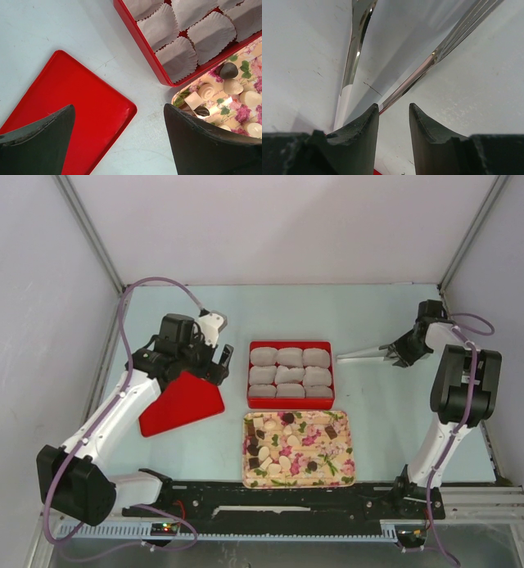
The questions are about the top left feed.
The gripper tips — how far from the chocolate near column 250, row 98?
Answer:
29.0 cm
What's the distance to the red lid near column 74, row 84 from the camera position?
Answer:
31.6 cm
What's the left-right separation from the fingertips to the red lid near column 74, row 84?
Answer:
9.0 cm left
